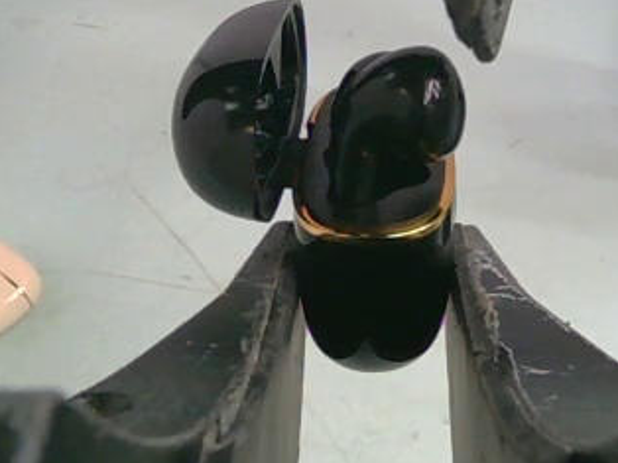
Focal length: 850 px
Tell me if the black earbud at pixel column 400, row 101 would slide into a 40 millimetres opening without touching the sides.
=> yes
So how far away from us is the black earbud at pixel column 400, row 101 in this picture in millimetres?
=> approximately 105 millimetres
